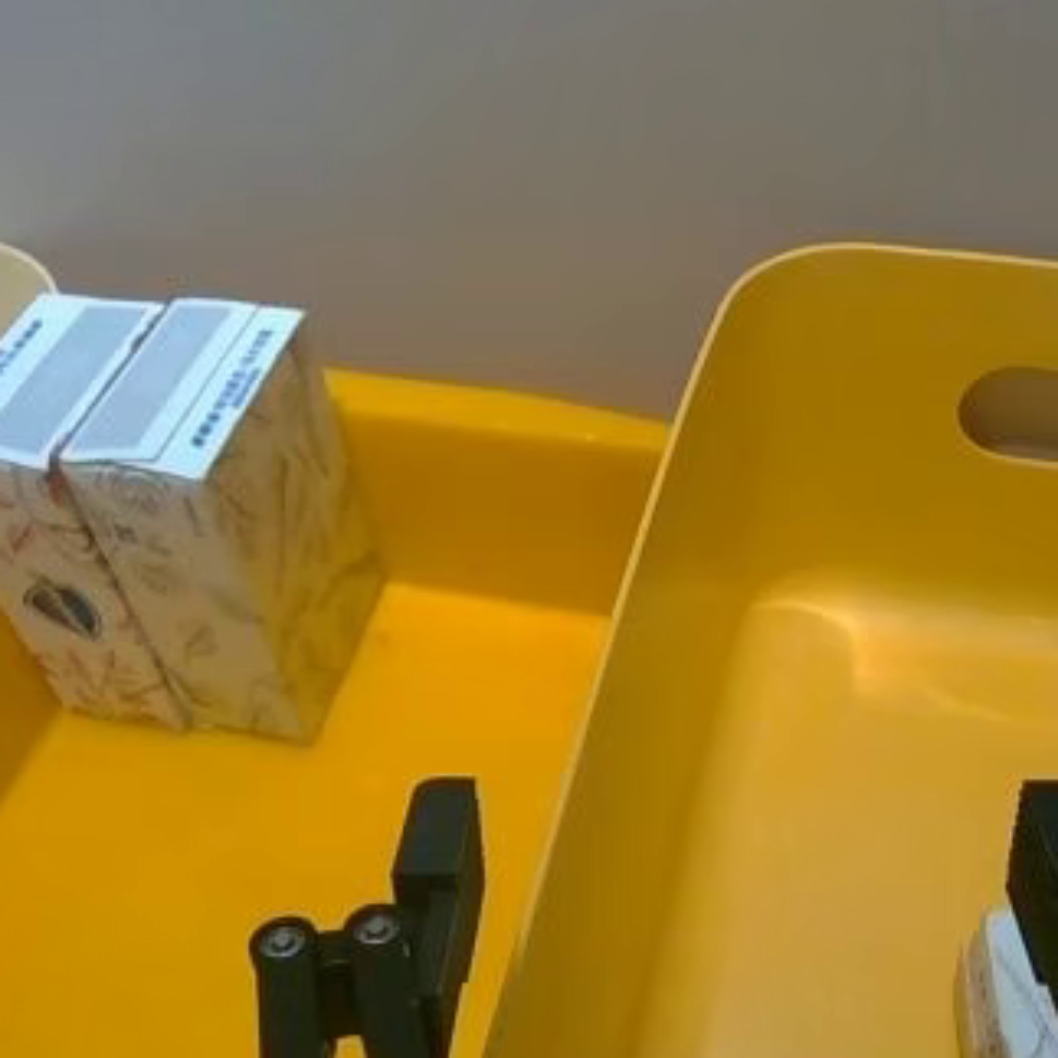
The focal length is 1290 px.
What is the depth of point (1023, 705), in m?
0.360
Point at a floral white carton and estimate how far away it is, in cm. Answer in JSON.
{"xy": [211, 473], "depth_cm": 27.4}
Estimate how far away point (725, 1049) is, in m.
0.298
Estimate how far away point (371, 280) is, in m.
0.358
